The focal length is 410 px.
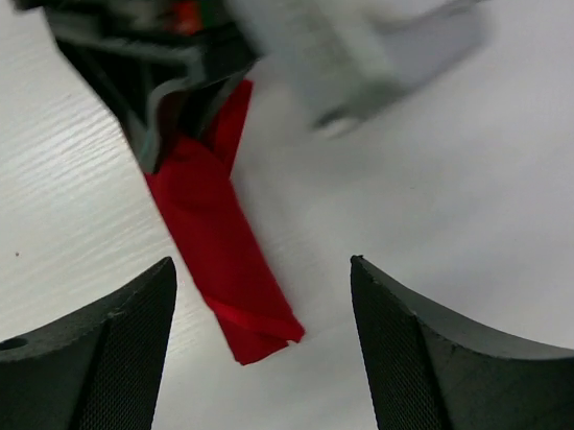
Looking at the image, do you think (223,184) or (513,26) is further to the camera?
(513,26)

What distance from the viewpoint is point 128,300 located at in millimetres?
107

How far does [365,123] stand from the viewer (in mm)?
245

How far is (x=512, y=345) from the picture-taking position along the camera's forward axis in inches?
3.10

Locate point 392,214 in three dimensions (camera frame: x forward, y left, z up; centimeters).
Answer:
(24.6, -6.3, 0.0)

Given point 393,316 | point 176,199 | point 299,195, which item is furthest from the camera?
point 299,195

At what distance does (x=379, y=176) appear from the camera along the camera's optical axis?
0.804ft

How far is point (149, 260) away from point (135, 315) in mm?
136

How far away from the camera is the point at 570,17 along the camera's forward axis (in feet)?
0.845

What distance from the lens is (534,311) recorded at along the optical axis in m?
0.254

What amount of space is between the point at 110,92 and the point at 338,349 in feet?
0.604

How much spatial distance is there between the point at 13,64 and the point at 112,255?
0.124m

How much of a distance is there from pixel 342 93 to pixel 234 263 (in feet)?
0.465

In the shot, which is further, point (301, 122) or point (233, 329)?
point (301, 122)

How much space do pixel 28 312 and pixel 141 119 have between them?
0.453ft

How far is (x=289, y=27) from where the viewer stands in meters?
0.085

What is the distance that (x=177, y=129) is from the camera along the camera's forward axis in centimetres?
20.9

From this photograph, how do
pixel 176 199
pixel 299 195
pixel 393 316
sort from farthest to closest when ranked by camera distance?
pixel 299 195 > pixel 176 199 > pixel 393 316

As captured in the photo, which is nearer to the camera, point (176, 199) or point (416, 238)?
point (176, 199)

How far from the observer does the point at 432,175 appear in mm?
248

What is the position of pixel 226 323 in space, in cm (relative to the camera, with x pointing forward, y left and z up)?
(21.1, 3.1, -5.6)

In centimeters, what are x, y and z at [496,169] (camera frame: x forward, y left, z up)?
(25.2, -12.7, 2.8)

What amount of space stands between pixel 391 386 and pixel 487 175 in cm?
18.8
